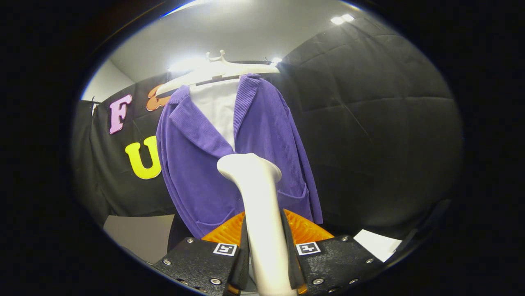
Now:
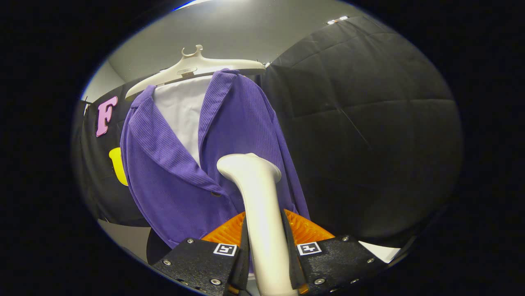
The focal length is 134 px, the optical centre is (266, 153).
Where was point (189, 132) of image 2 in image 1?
[225, 124]
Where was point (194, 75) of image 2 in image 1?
[222, 77]
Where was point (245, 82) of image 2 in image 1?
[266, 85]
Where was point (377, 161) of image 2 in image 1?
[376, 151]
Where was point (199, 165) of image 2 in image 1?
[234, 150]
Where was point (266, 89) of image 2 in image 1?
[279, 87]
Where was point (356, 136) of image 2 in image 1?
[358, 129]
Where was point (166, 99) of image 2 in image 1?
[202, 97]
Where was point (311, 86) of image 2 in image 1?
[318, 83]
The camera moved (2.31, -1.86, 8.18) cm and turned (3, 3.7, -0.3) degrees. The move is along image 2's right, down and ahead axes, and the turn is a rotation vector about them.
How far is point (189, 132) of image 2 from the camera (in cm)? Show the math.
Same point in image 1: (225, 124)
Lens distortion: too large to triangulate
Depth ≈ 20.9 cm
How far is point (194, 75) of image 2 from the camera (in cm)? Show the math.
Same point in image 1: (222, 77)
Lens distortion: too large to triangulate
Depth ≈ 22.2 cm
